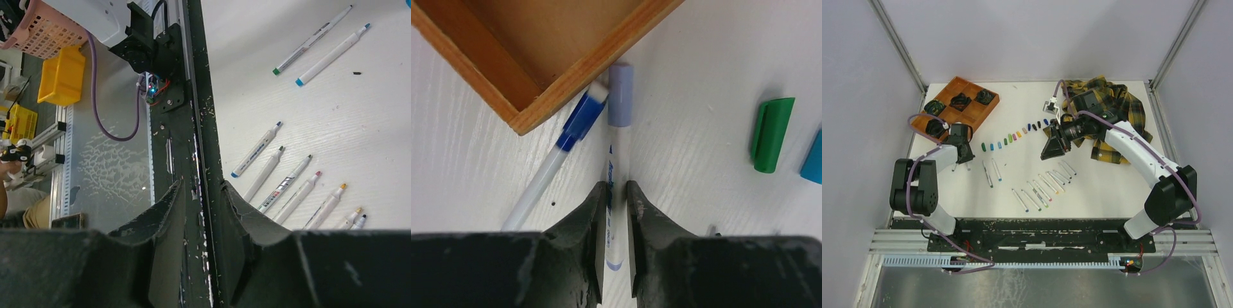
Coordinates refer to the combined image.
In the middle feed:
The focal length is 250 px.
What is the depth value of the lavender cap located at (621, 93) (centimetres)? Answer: 12.7cm
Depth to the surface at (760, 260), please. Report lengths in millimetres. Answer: 32mm
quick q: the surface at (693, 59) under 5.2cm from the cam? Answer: nope
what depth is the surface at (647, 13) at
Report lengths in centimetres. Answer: 8.0cm
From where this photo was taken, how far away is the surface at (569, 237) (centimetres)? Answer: 7.1cm
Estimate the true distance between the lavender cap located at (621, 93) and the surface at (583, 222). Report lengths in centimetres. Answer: 7.0cm
